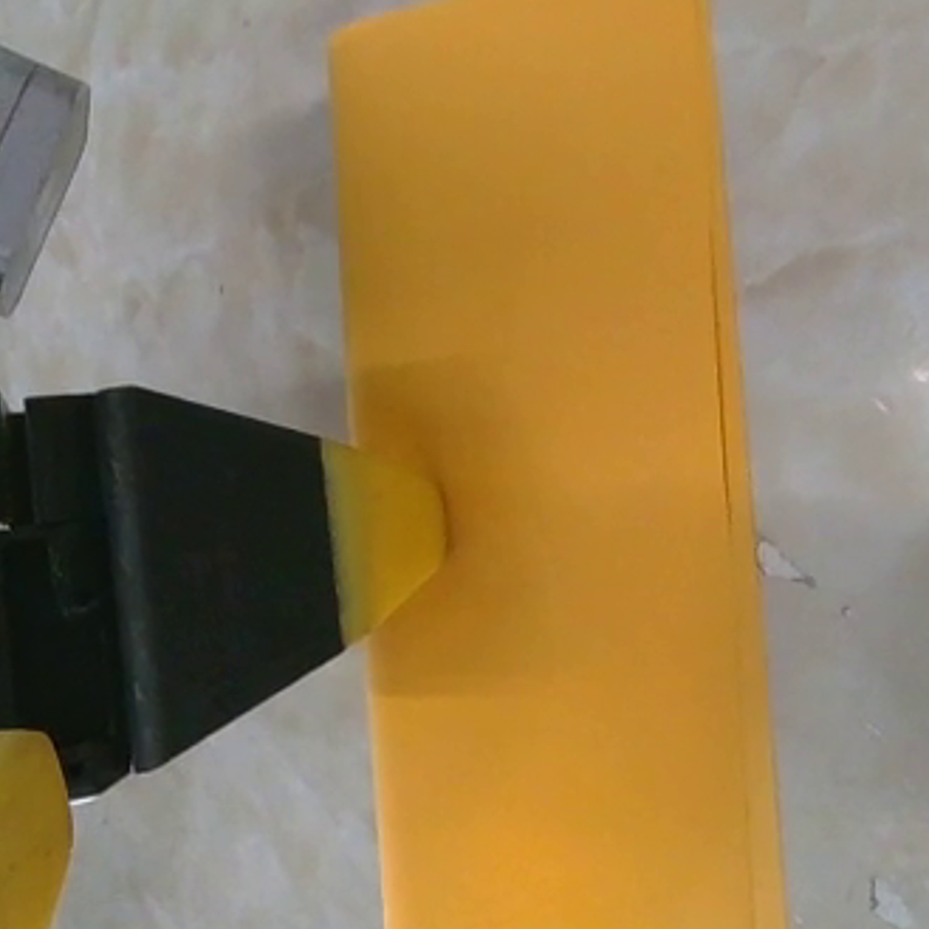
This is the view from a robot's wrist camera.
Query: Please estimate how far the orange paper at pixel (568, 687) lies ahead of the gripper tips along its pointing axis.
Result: Roughly 10.1 cm ahead of the tips.
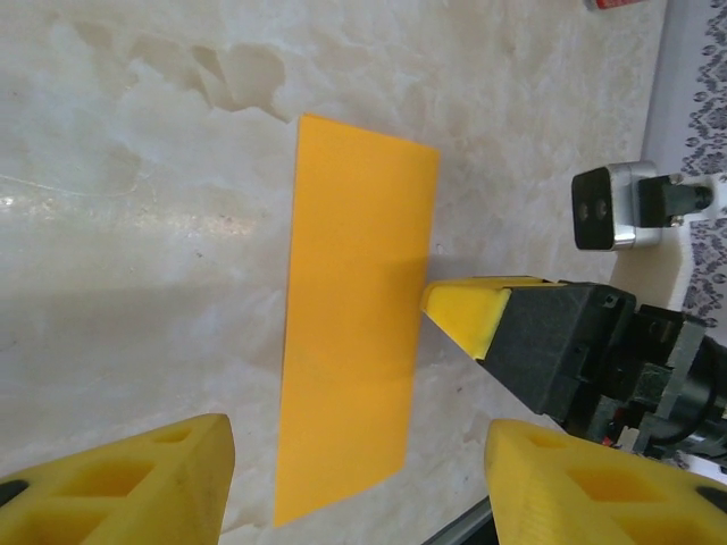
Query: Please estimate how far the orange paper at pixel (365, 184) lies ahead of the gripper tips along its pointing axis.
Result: Roughly 15.6 cm ahead of the tips.
